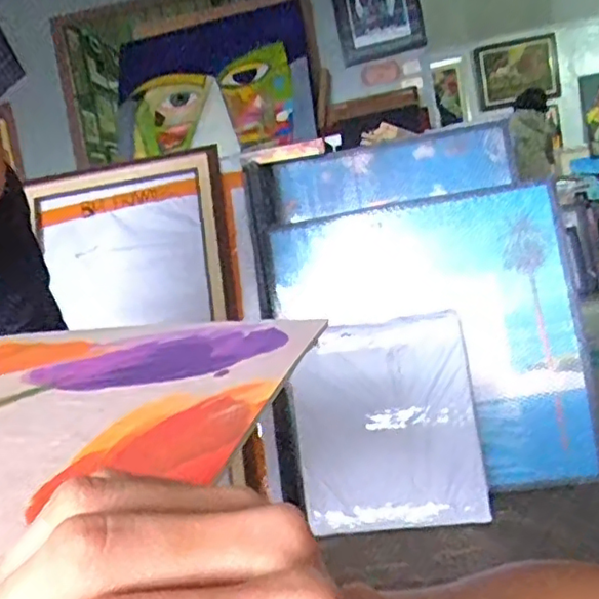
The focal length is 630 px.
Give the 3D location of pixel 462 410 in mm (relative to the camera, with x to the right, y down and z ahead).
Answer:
(433, 296, 1677)

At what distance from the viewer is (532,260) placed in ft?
5.86

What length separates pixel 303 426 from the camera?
67.17 inches

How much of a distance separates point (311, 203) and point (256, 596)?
1902 millimetres

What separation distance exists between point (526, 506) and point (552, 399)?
286mm

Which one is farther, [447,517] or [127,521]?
[447,517]

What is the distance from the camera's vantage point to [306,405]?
1695 mm

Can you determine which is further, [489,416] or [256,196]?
[256,196]

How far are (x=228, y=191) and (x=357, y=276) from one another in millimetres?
471

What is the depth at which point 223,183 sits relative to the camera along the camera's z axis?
1.84 m

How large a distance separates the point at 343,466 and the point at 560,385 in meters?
0.68

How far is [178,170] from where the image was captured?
6.038 ft

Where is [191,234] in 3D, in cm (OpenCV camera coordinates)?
(-31.0, -18.7, 180.5)

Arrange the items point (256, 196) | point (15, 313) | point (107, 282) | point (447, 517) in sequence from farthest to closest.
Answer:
point (256, 196), point (107, 282), point (447, 517), point (15, 313)

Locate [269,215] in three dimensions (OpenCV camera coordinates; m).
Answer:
(-0.096, -0.266, 2.003)

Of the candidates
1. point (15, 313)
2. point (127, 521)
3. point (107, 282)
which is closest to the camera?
point (127, 521)

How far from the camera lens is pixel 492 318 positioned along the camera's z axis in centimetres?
180.3

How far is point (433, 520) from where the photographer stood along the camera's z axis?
1.62 m

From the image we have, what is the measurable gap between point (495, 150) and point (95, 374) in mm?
1710

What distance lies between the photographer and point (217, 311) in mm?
1730

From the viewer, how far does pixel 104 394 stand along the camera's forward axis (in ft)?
1.19

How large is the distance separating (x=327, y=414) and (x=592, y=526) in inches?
29.64

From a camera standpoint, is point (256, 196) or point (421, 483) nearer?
point (421, 483)
